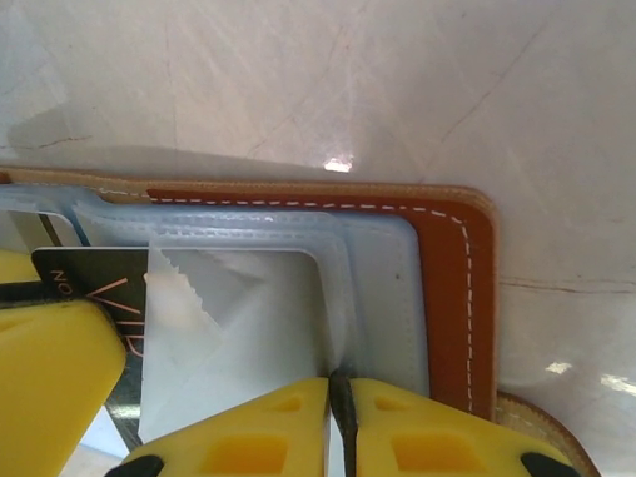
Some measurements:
(1) Does the surface at (512, 138) sit beyond the 10 centimeters mark from the camera?
Solution: no
(2) what is distance of the surface at (98, 356) to the camera
Solution: about 9.3 centimeters
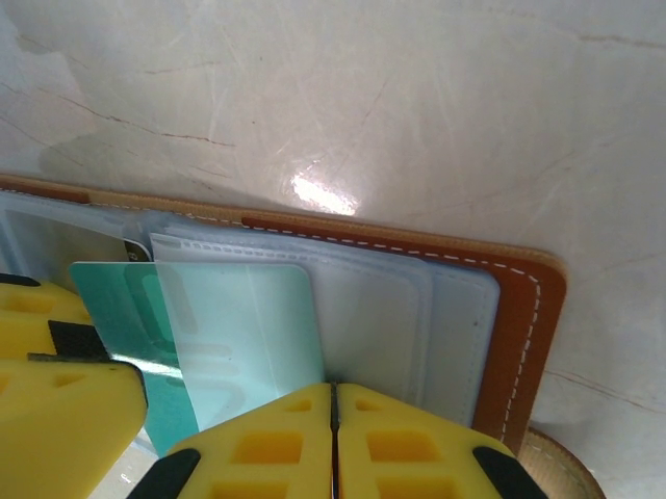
(3) Does the surface at (135, 476) sit beyond the 41 centimeters mark from the camera?
Solution: no
(4) what is distance of the surface at (241, 404) to the camera
Solution: about 9.9 centimeters
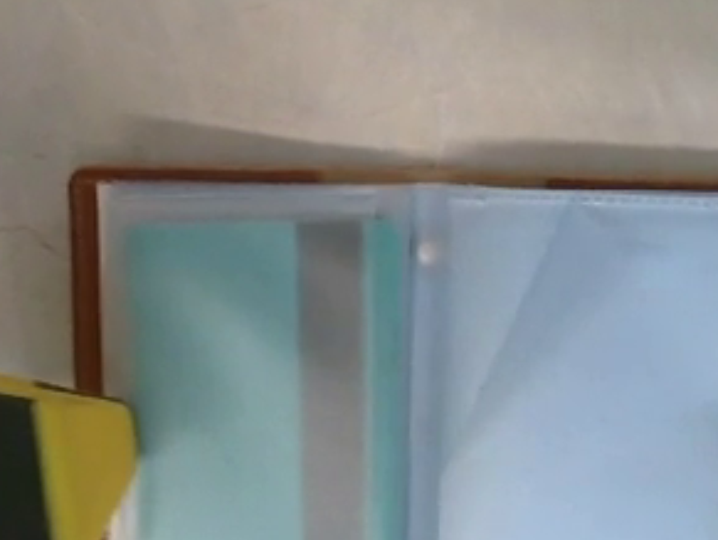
(5) Does the surface at (455, 13) sit beyond the 28 centimeters mark from the camera?
Solution: no
(6) what is distance of the surface at (206, 99) to the camera
Solution: about 20.2 centimeters
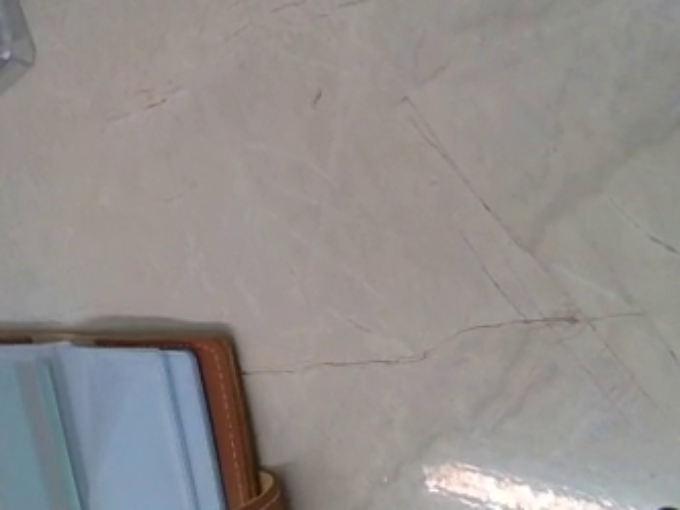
(7) Does the surface at (463, 134) sit beyond the 7 centimeters mark from the camera?
Solution: yes
(8) what is distance of the surface at (330, 46) to the camera
Solution: about 18.8 centimeters
